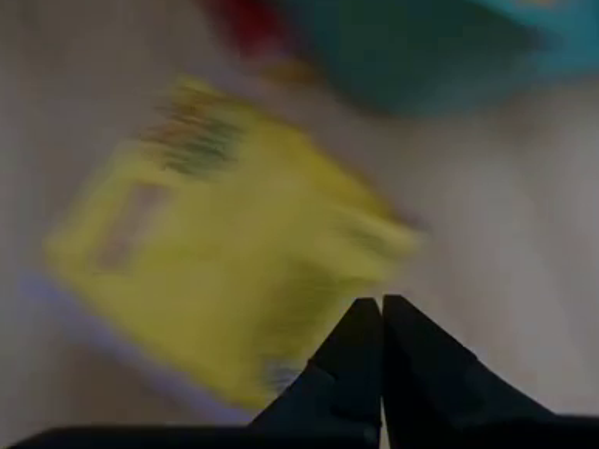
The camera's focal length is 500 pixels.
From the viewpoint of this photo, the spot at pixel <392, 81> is 0.13 m away.
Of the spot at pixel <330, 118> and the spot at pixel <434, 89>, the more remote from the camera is the spot at pixel <330, 118>.
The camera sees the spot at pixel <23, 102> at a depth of 0.14 m.
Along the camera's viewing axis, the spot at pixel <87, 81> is 0.14 m out.
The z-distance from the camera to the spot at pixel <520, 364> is 0.15 m.
